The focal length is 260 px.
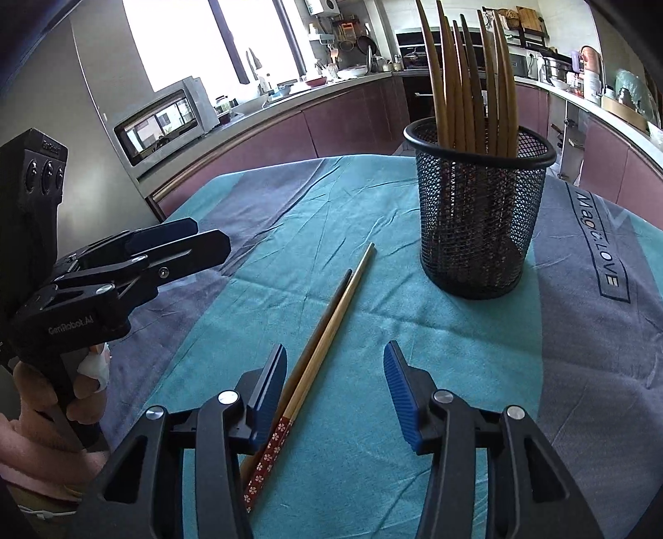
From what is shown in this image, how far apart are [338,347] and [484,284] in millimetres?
100

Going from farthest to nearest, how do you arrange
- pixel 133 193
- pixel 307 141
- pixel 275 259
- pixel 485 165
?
1. pixel 307 141
2. pixel 133 193
3. pixel 275 259
4. pixel 485 165

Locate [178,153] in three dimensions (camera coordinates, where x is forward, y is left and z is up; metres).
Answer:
(0.618, 0.493, 0.425)

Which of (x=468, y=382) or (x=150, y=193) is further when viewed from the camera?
(x=150, y=193)

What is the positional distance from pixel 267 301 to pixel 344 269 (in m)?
0.064

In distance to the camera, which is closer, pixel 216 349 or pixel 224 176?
pixel 216 349

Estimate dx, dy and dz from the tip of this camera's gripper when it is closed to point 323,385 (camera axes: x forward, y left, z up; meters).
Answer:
(0.009, 0.007, -0.020)

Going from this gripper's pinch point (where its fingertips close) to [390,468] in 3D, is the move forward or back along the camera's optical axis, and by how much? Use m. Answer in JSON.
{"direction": "back", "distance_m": 0.031}

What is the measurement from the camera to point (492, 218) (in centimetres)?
10.5

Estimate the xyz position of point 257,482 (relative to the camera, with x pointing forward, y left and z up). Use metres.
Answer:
(0.102, 0.040, -0.104)

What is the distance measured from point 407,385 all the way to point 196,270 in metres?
0.109

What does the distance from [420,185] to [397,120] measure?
2.318 metres

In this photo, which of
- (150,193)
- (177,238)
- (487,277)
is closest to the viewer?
(487,277)

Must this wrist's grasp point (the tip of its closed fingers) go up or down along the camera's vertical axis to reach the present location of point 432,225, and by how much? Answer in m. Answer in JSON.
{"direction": "up", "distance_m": 0.073}

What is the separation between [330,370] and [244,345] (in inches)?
2.67

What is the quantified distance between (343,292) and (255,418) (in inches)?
4.72

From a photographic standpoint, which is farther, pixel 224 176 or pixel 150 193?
pixel 150 193

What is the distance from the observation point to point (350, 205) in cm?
25.6

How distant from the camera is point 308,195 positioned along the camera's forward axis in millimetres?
293

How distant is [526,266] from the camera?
151mm

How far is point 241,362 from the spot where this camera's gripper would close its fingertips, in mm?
74

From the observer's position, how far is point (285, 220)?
0.268 meters

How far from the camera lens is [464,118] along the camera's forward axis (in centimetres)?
12.3

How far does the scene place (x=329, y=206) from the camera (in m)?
0.263

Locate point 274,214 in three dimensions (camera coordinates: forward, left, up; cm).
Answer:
(28.3, 6.8, 8.4)

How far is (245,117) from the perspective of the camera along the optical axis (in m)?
0.672

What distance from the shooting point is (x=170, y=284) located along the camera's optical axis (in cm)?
25.1
